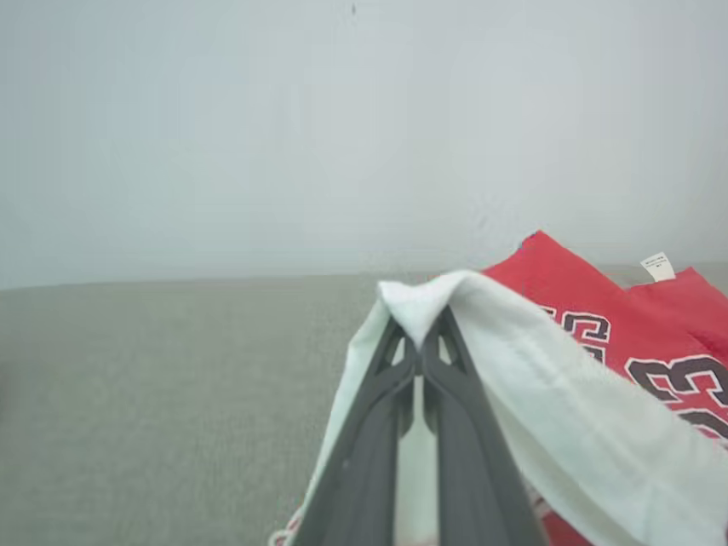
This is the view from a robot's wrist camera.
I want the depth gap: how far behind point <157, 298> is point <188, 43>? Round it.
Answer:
15 centimeters
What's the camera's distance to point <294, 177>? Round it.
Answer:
56 centimeters
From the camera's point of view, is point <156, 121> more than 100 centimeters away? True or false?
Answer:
false
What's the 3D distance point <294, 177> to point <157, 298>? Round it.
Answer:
27 centimeters
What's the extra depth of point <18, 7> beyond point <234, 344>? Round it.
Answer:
18 centimeters
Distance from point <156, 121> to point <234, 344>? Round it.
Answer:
37 centimeters
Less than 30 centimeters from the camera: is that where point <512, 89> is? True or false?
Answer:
false
